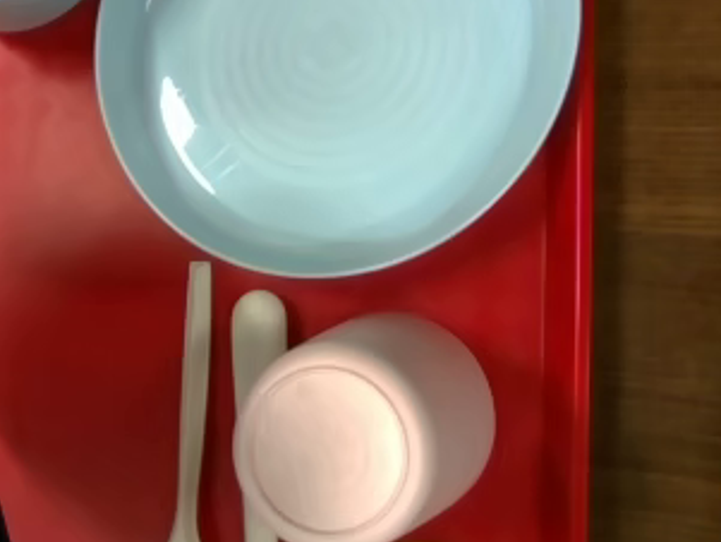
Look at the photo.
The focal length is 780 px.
is the surface at x=39, y=140 closer than 8 in to the camera
Yes or no?
No
Quick one: depth of the surface at x=413, y=238? (in inches) Round it. Leave out the unit.
11
Say the depth of the surface at x=343, y=346. (in inches) Round it. Leave out the unit.
8
depth from camera for the surface at x=51, y=70
(in inches) Round it. Leave out the unit.
13
What's the camera's distance to the surface at x=667, y=104? (in inches) Round it. Leave out the unit.
11
What distance is the surface at x=255, y=504 from the camera at? (in inches) Round it. Leave out the unit.
8
